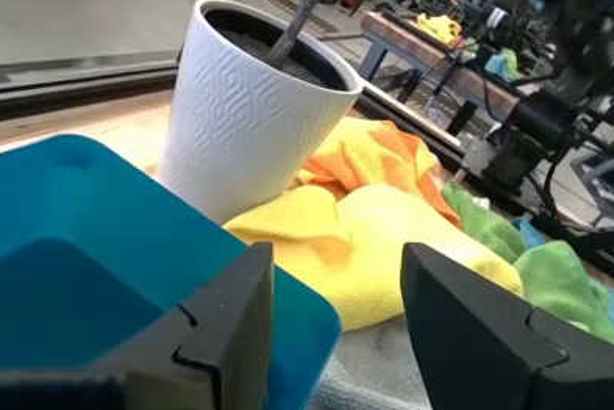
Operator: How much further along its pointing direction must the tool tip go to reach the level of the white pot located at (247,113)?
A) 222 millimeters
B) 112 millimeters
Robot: A) 222 millimeters
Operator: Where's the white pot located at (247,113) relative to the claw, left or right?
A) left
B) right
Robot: A) left
